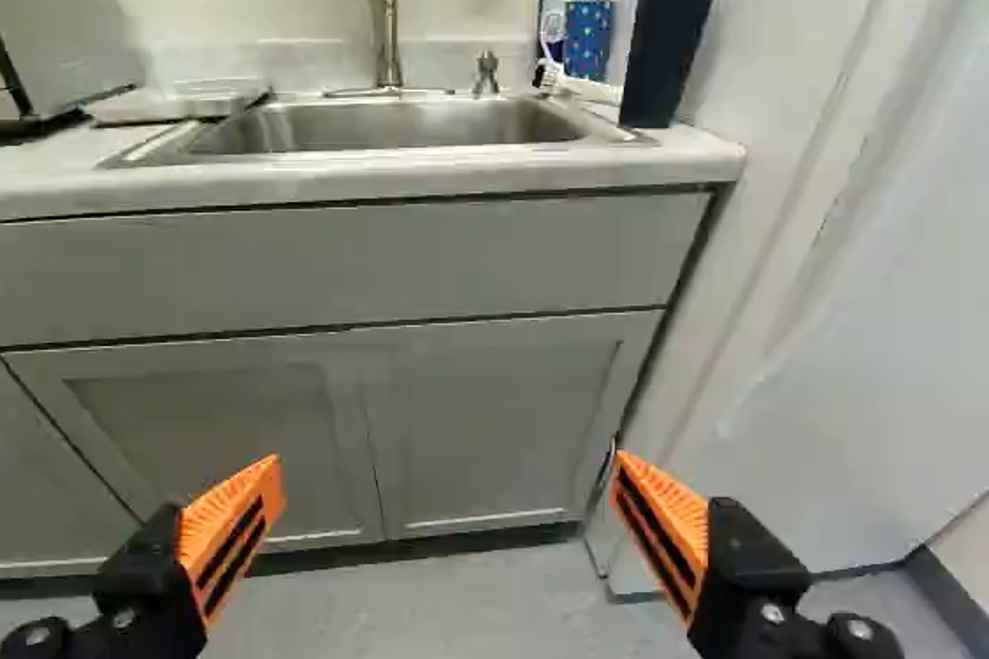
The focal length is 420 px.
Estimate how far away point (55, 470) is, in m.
0.672
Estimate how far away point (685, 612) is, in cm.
12.6
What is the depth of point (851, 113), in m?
0.359
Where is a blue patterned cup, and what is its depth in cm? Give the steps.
Pixel: (589, 37)
Endpoints: (566, 37), (612, 39)
Apparent span = √((612 − 566)² + (39 − 37)²) = 46 px
Real span ≈ 8.4 cm
Depth = focal length × real span ÷ apparent span = 420 × 8.4 ÷ 46 = 76.7 cm
